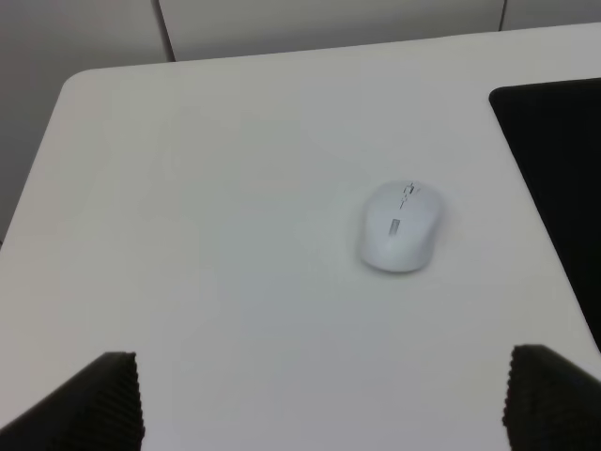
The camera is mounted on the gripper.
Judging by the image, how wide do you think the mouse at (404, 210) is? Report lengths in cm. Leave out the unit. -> 5.3
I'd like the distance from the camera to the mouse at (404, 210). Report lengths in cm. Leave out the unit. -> 43.2
